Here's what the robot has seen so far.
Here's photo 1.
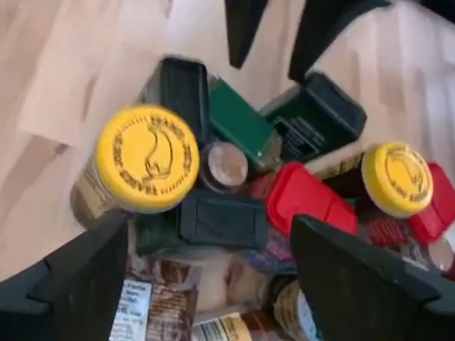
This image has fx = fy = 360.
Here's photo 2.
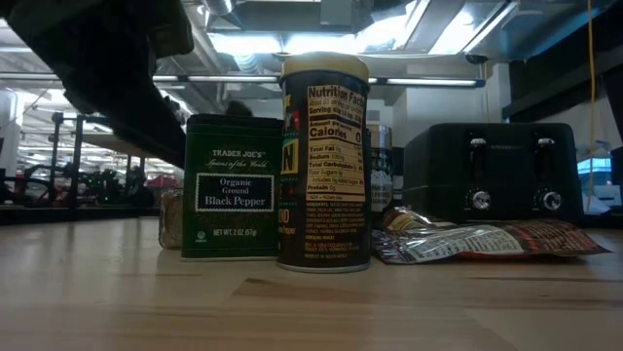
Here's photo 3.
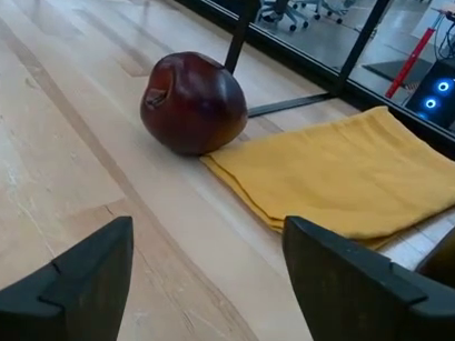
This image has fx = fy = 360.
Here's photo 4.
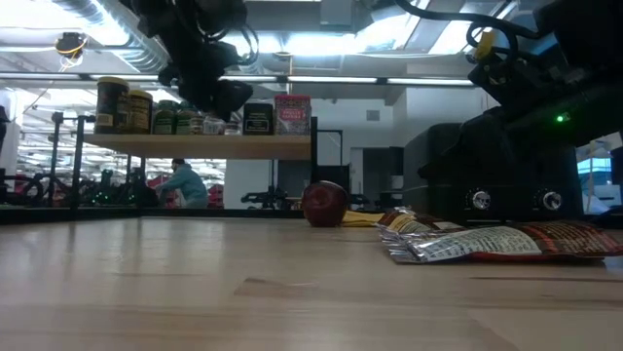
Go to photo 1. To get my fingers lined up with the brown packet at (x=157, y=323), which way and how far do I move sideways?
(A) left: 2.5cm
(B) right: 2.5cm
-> (A)
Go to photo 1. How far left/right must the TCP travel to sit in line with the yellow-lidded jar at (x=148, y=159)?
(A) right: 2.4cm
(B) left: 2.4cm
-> (B)
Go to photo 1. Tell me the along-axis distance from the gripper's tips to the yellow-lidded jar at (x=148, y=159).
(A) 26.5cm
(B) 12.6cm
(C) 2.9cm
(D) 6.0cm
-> (D)
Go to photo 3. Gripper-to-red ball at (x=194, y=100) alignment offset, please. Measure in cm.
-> Left: 0.2cm and up: 1.7cm.
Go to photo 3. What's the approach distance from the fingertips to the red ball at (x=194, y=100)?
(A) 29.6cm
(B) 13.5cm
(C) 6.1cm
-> (B)
